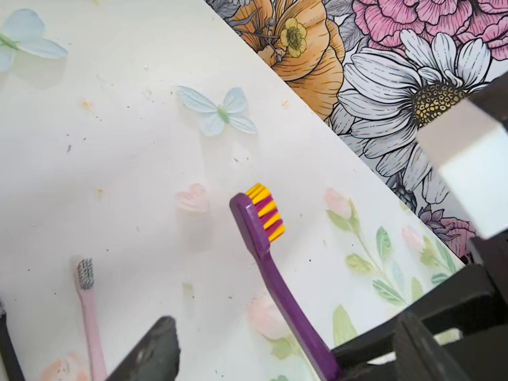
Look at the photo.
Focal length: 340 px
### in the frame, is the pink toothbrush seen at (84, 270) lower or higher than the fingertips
higher

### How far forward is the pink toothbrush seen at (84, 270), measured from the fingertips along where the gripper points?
13.0 cm

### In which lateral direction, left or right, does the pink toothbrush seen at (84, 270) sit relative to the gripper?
left

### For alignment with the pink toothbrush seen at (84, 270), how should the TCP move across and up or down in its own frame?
15.8 cm to the left and 11.1 cm down

